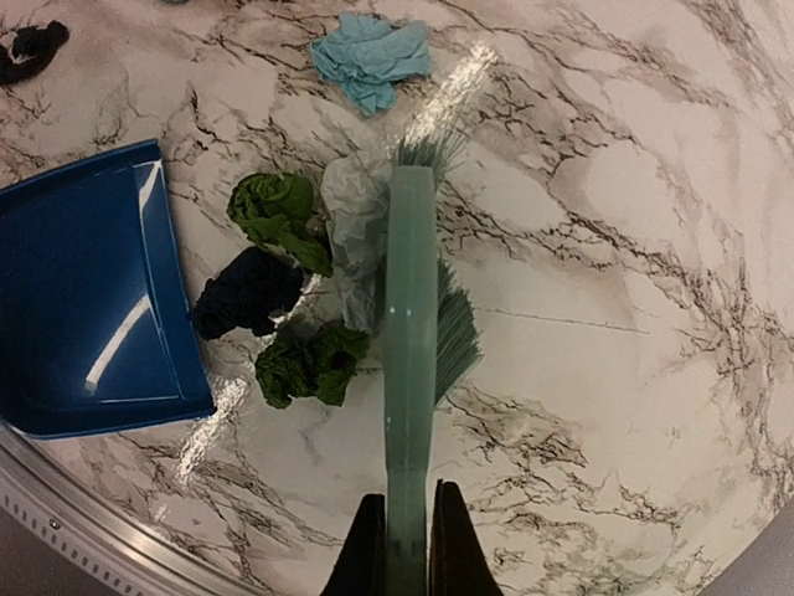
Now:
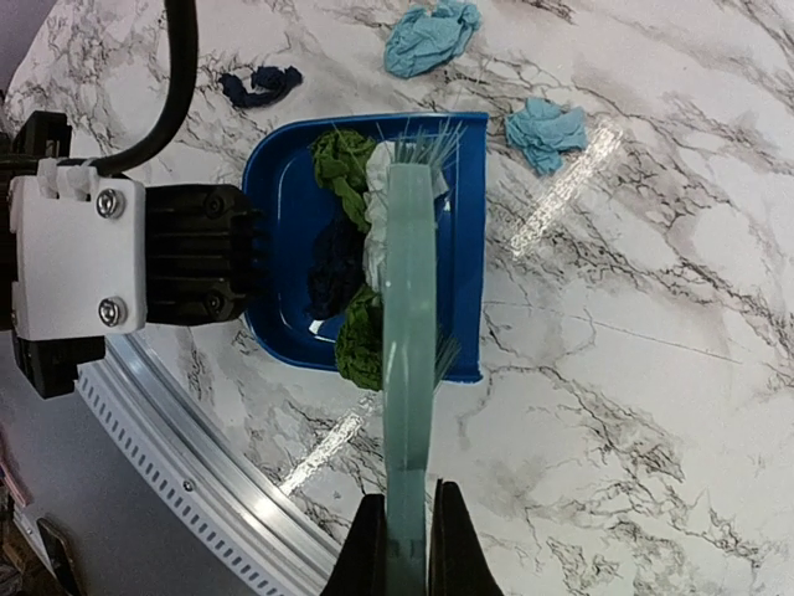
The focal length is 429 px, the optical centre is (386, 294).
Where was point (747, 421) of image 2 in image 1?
[657, 394]
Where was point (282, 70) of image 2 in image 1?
[43, 27]
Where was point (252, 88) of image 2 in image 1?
[15, 58]
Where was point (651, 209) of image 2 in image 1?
[527, 151]
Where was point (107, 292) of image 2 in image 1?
out of view
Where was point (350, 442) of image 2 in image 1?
[191, 468]
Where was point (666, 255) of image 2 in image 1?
[549, 210]
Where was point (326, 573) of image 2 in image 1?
[215, 592]
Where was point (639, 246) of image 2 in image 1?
[511, 201]
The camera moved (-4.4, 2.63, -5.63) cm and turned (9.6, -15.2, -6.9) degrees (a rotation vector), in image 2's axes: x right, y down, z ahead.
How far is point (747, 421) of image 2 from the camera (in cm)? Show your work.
In image 1: (657, 394)
Lens distortion: too large to triangulate
Depth ≈ 20.7 cm
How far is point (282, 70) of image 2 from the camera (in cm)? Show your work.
In image 1: (43, 27)
Lens distortion: too large to triangulate
Depth ≈ 26.7 cm
